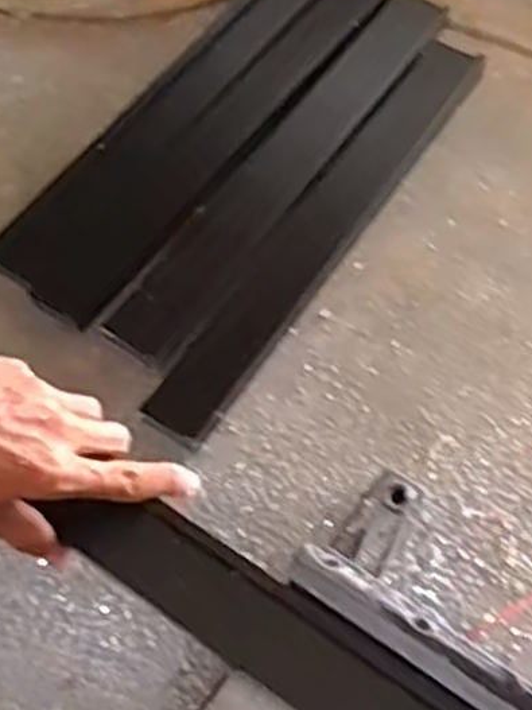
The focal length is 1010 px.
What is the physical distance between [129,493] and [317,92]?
1.256 ft

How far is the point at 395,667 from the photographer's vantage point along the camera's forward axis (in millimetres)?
482

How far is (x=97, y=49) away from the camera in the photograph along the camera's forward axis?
0.790 m

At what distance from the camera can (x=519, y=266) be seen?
0.705m

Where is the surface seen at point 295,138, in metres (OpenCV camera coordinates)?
(0.022, -0.158, 0.736)

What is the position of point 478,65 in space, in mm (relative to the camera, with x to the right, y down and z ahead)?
(162, -220, 773)

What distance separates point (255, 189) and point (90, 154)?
0.401 ft

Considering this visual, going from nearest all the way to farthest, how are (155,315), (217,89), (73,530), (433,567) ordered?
1. (73,530)
2. (433,567)
3. (155,315)
4. (217,89)

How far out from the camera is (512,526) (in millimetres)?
611

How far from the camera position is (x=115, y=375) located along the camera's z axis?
25.96 inches

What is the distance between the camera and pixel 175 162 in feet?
2.381

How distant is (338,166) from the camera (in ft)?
2.395

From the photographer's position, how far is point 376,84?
29.90 inches

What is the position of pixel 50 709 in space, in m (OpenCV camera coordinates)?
(-0.121, 0.199, 0.558)

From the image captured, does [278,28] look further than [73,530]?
Yes

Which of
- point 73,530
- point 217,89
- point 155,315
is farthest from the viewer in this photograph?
point 217,89

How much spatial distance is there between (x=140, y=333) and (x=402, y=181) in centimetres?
22.0

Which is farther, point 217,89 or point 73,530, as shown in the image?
point 217,89

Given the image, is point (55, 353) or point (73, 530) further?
point (55, 353)

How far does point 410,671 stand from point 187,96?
1.509 ft

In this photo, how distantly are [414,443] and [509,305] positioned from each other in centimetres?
12.7

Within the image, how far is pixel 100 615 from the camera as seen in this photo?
1.915 feet

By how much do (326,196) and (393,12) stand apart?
0.180 m
